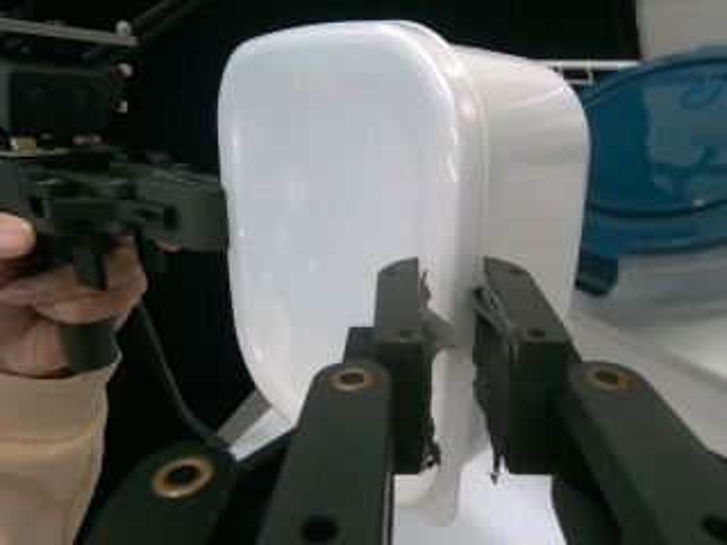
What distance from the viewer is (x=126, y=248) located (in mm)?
247

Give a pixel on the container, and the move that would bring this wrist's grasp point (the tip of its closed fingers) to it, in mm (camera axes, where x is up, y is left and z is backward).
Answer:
(337,228), offset (19, 26, -32)

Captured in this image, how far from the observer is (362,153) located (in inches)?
4.72

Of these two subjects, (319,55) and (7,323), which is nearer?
(319,55)

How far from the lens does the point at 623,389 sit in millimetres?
64

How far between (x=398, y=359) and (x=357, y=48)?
0.069 meters

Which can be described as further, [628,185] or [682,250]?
[628,185]

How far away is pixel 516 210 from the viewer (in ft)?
0.391

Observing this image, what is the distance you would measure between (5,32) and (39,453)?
0.218 metres

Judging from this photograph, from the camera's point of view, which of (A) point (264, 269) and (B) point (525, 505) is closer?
(A) point (264, 269)

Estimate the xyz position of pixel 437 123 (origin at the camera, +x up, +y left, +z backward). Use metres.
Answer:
(0.028, -0.014, -0.091)

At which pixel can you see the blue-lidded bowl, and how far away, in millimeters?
(723,160), 197 millimeters

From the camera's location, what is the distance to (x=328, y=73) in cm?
12.1

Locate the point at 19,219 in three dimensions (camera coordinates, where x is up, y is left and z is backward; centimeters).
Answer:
(2.1, 13.6, -20.8)

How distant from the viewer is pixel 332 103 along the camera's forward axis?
0.124 m

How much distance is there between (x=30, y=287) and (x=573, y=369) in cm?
24.2

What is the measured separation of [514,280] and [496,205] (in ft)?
0.093

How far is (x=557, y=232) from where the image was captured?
0.140 metres

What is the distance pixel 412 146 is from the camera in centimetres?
9.9
